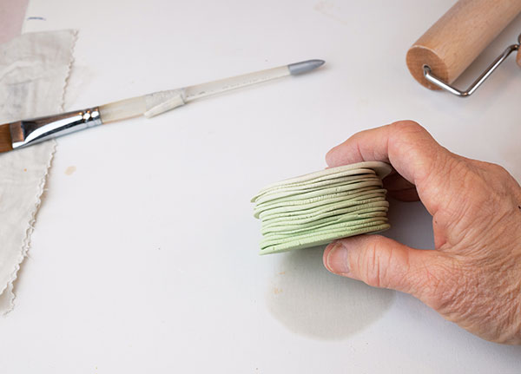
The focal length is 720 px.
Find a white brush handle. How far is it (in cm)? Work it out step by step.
Position in the image: (196, 93)
Edges: (101, 115), (323, 62)
Size in the image = √((323 - 101)² + (115 - 62)²) = 228 px
Real size ≈ 12.4 cm
Distance from the camera = focal length · real size / size in the image = 720 · 12.4 / 228 = 39.2 cm
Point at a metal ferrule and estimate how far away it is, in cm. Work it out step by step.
Position in the image: (52, 127)
Edges: (11, 136), (99, 115)
Size in the image = √((99 - 11)² + (136 - 115)²) = 90 px
Real size ≈ 4.7 cm
Distance from the camera = focal length · real size / size in the image = 720 · 4.7 / 90 = 37.6 cm
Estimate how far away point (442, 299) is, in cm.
28.7
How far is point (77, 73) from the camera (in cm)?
41.7
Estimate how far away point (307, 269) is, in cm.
33.2
